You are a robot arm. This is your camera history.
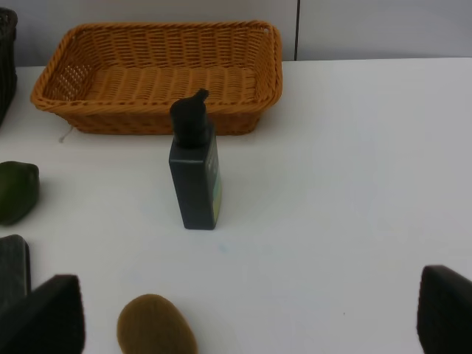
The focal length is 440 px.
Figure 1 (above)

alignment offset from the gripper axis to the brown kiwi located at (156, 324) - left by 6.6 centimeters, then down by 16.9 centimeters
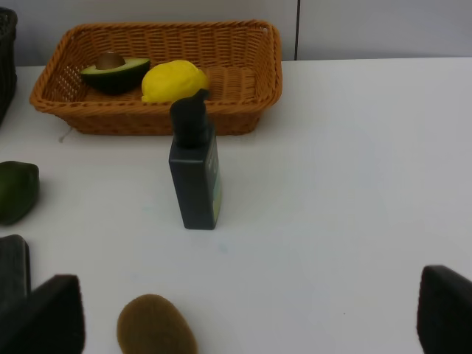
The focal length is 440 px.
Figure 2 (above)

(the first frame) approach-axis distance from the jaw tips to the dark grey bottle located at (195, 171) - 26.2 centimeters
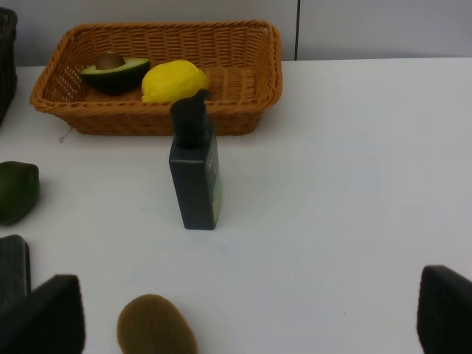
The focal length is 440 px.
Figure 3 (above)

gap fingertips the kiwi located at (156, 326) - 26.0 centimeters
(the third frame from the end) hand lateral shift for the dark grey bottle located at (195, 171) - left by 3.7 centimeters
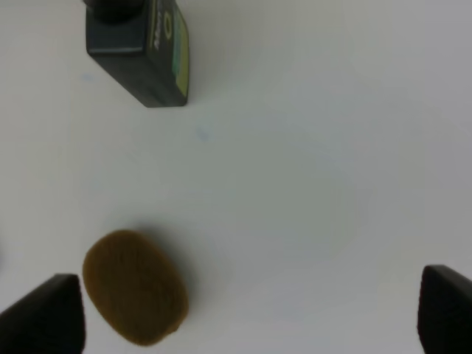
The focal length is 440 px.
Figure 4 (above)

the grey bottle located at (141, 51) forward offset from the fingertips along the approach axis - 14.4 centimeters
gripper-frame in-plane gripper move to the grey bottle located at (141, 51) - left by 5.3 centimeters, then up by 4.7 centimeters
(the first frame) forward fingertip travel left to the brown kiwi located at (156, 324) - 18.7 centimeters
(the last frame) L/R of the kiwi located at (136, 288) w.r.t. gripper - left
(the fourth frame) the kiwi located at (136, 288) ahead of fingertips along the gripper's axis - 14.8 centimeters
